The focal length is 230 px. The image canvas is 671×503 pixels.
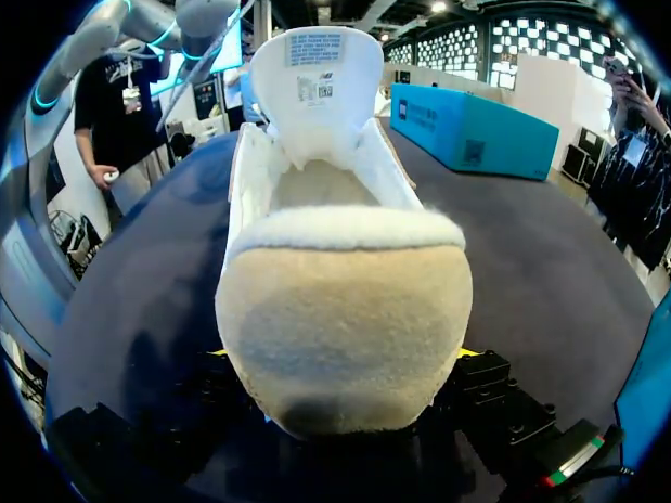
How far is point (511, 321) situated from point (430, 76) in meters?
7.330

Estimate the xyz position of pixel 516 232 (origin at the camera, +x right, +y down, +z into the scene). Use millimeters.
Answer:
(218, -25, 212)

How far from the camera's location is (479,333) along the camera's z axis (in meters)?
0.130

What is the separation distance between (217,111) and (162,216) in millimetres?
4869

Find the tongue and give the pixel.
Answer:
(317, 72)

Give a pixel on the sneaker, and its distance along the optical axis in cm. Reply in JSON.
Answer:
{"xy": [336, 306], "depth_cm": 4.8}

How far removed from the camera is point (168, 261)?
20.6cm

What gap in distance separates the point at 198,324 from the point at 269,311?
143mm

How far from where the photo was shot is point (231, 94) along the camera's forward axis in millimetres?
2436

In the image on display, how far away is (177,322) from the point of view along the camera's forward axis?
149 millimetres

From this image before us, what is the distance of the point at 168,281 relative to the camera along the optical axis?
0.605ft

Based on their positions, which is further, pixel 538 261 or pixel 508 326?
pixel 538 261

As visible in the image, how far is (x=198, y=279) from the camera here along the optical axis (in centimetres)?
18.5

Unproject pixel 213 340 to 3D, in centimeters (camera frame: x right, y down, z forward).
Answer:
(-8.9, 6.4, 13.9)

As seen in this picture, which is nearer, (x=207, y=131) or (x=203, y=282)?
(x=203, y=282)

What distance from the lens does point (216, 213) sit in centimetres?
27.1

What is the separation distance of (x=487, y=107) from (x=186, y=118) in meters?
4.847

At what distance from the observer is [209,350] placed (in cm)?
13.3

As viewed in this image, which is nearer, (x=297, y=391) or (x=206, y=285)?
(x=297, y=391)
